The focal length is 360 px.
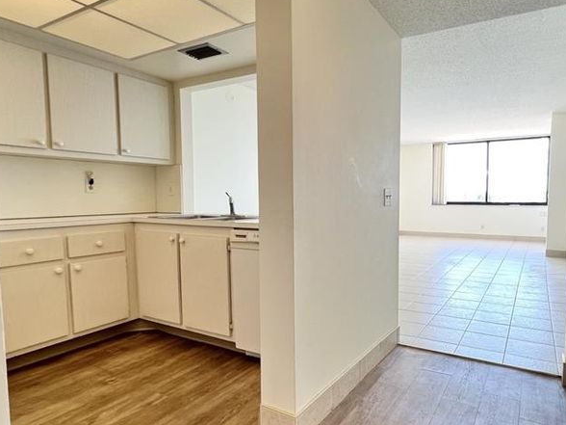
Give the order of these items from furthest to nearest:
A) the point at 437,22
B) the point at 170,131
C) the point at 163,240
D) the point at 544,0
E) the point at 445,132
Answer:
1. the point at 445,132
2. the point at 170,131
3. the point at 163,240
4. the point at 437,22
5. the point at 544,0

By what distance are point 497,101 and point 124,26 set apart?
14.5ft

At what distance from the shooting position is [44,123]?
2.84 m

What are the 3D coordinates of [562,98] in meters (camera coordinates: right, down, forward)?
(3.79, -1.54, 4.36)

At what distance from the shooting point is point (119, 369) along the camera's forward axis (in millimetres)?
2465

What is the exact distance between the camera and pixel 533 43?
8.98ft

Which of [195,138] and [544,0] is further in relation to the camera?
[195,138]

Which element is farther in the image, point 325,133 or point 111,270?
point 111,270

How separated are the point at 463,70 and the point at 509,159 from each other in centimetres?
496

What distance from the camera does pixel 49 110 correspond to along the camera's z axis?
286cm

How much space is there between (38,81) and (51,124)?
0.96 feet

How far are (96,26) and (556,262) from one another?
20.4ft

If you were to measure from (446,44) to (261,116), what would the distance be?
2191 millimetres

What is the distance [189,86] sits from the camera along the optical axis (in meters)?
3.47

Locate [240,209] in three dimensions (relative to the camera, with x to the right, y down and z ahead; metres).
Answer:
(-0.46, -0.03, 4.49)

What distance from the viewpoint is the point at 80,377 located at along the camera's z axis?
2392 millimetres

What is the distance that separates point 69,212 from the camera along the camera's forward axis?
326cm

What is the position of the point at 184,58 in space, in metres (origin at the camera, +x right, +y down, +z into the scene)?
(-0.72, -1.18, 2.97)

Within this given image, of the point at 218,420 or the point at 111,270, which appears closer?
the point at 218,420

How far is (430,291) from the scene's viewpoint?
3.84 meters

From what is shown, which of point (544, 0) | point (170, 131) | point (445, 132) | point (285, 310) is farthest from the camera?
point (445, 132)

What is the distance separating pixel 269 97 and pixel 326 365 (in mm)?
1283

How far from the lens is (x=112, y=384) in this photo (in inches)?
89.6
